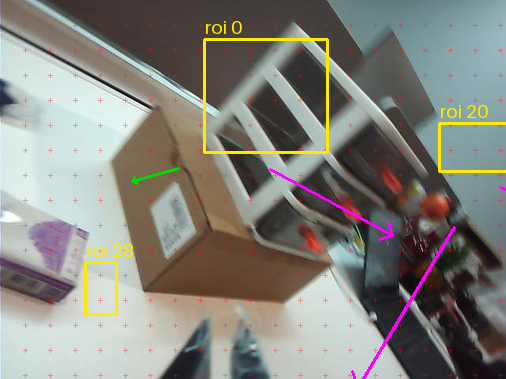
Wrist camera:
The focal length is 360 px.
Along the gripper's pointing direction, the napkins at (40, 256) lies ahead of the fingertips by 11.5 centimetres.
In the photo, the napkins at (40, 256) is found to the left of the gripper.
